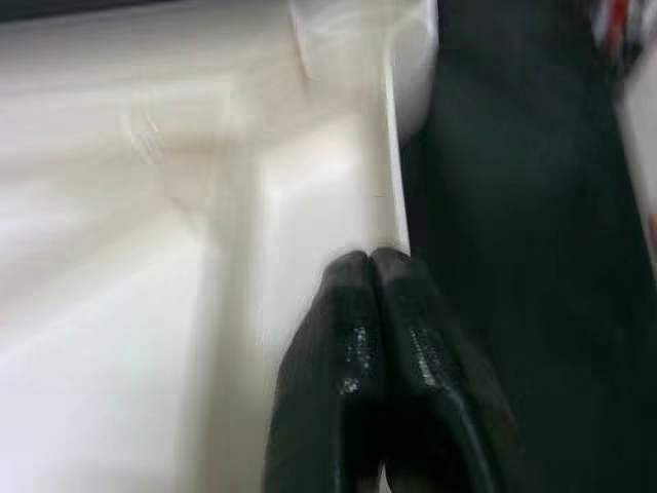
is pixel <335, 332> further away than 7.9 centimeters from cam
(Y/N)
N
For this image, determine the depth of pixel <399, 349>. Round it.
~6 centimeters
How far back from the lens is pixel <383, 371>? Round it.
~6 centimeters
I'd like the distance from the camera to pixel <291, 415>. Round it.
~6 centimeters
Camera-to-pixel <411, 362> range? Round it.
~6 centimeters
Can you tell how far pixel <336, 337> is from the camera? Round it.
~6 centimeters
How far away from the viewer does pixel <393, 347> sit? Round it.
~6 centimeters
